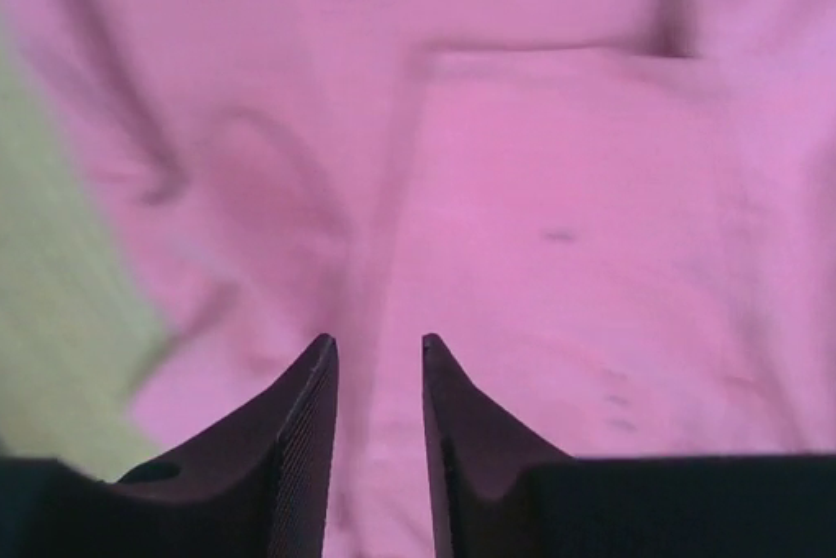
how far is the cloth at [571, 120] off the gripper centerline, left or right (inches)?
Right: 2.8 inches.
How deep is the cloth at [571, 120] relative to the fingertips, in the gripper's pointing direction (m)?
0.119 metres.
